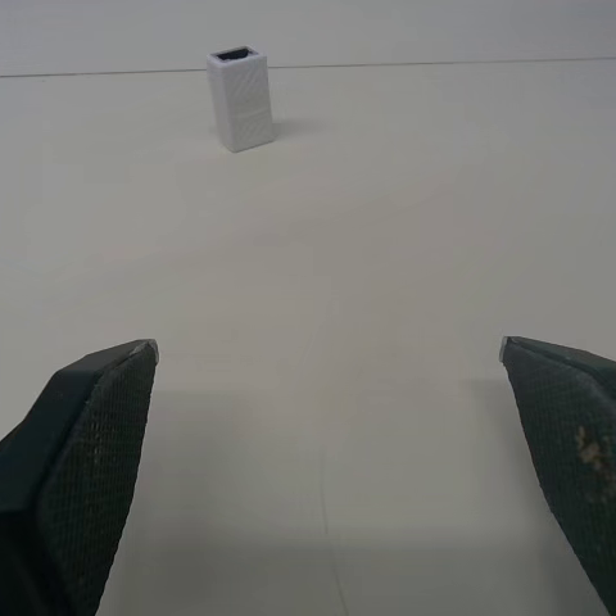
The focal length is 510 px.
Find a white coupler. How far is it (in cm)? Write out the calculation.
Position in the image: (238, 99)
Edge pixels: (234, 49), (250, 148)
Size in pixels = √((250 - 234)² + (148 - 49)²) = 100 px
Physical size ≈ 3.7 cm
Depth = focal length · physical size / size in pixels = 510 · 3.7 / 100 = 18.9 cm
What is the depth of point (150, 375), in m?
0.094
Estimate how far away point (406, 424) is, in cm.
10.9
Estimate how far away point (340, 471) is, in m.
0.103
